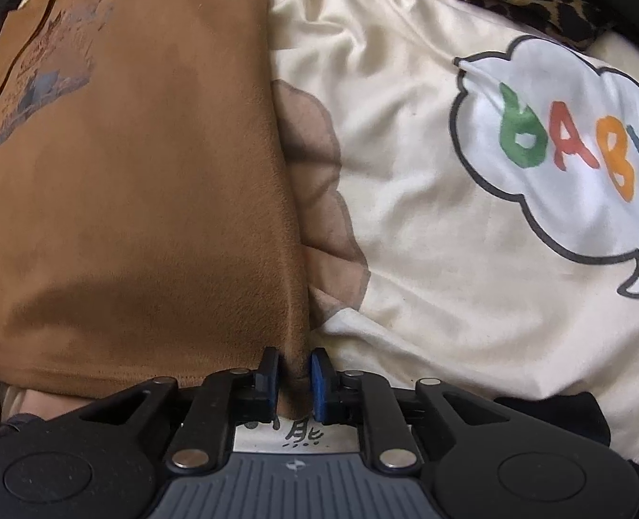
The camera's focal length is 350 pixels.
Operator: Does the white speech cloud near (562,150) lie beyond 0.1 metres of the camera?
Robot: yep
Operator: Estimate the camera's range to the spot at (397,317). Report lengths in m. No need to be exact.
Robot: 0.15
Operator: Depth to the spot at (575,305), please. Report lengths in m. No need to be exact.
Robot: 0.13
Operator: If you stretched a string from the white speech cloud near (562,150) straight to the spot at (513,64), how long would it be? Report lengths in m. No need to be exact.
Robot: 0.05
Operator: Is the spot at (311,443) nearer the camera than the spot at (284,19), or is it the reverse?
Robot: spot at (311,443)
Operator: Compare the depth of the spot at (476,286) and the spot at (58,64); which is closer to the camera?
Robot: spot at (476,286)
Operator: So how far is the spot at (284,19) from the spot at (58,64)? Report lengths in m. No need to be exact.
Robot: 0.28
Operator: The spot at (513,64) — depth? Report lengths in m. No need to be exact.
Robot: 0.15
